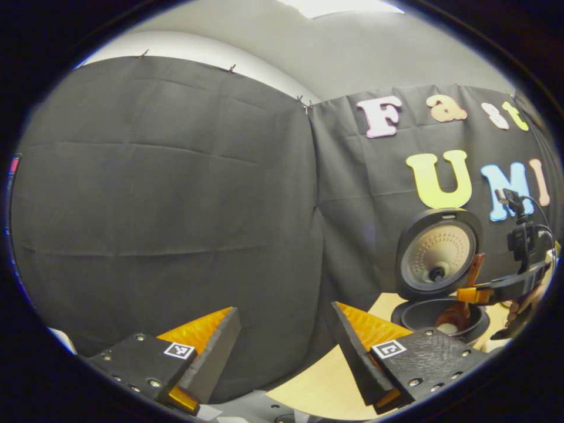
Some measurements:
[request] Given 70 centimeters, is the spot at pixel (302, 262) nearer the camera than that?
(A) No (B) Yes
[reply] (A) No
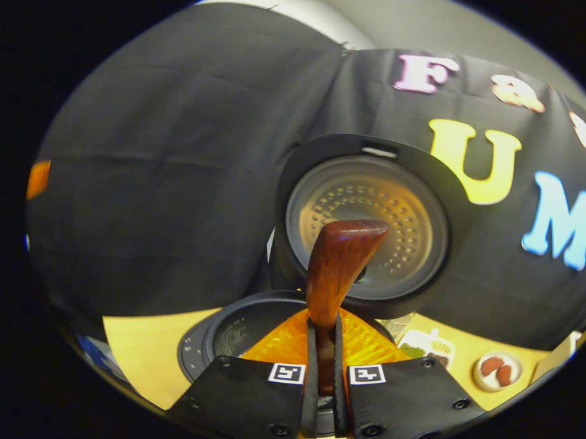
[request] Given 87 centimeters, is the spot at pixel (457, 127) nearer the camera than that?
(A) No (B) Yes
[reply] (B) Yes
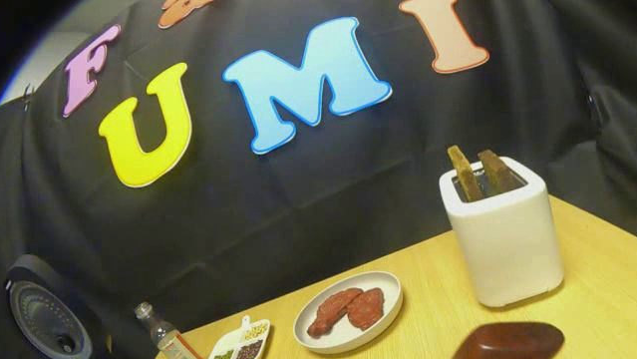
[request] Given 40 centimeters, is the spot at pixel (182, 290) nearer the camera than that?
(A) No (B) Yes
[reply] (A) No
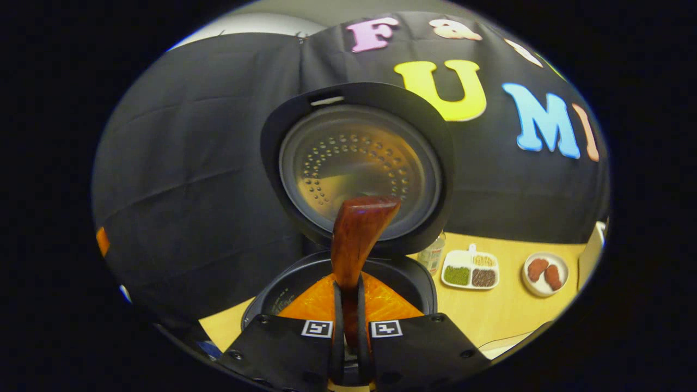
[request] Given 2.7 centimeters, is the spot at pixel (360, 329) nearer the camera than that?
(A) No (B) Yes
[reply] (A) No
